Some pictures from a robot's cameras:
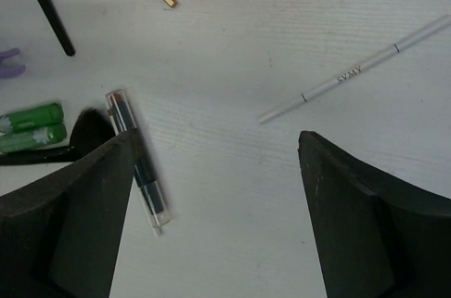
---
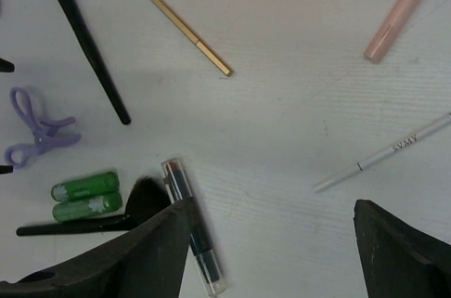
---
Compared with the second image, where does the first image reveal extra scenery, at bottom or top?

bottom

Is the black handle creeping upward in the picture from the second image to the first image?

yes

